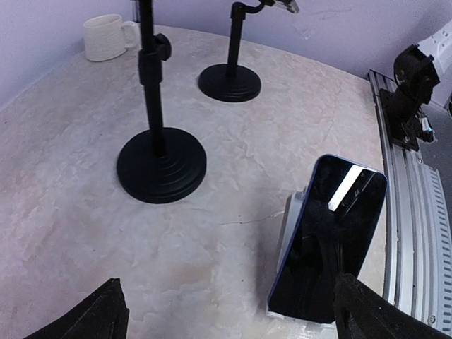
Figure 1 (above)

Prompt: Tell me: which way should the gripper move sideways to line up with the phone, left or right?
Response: right

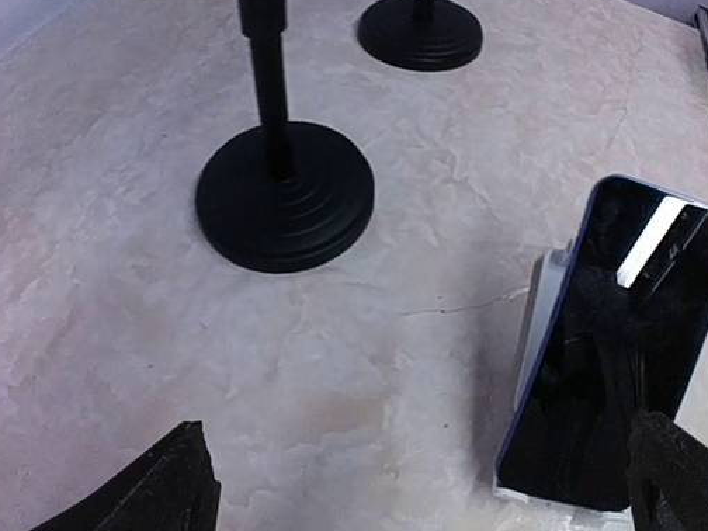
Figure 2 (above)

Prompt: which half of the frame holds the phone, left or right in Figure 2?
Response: right

